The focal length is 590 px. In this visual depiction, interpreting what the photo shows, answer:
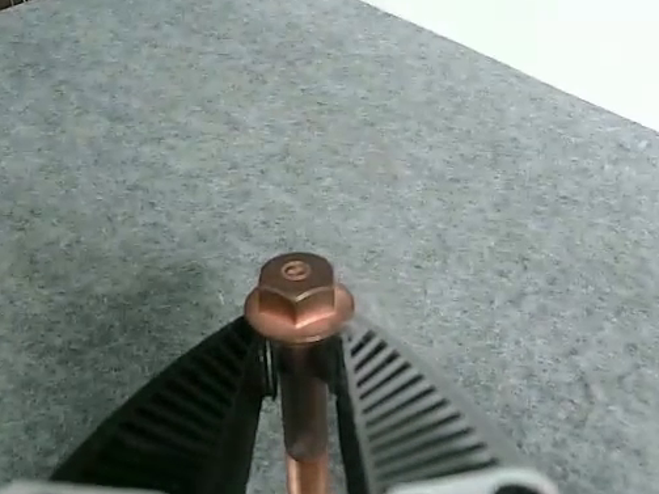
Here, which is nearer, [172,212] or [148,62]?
[172,212]

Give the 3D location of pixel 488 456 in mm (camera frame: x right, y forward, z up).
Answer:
(23, 89, -31)

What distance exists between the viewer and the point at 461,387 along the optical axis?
0.28m

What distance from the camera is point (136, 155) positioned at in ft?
1.16

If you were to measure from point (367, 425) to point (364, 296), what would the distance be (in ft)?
0.69

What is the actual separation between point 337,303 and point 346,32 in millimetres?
405

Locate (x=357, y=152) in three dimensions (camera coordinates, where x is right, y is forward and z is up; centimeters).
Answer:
(1.8, 38.4, 6.1)

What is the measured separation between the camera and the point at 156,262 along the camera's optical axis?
0.996 feet

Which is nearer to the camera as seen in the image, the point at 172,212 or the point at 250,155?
the point at 172,212

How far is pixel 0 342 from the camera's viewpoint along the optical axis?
26.4cm

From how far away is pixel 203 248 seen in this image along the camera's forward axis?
0.31 metres

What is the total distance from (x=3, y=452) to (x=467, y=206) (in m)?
0.27

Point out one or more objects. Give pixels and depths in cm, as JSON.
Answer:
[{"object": "copper bolt", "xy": [298, 299], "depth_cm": 11.7}]

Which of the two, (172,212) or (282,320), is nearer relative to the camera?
(282,320)

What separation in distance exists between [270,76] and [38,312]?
23.5 centimetres

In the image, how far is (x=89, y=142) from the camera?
35.5 centimetres

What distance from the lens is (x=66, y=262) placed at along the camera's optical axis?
0.971ft

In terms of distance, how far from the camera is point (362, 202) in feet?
1.16
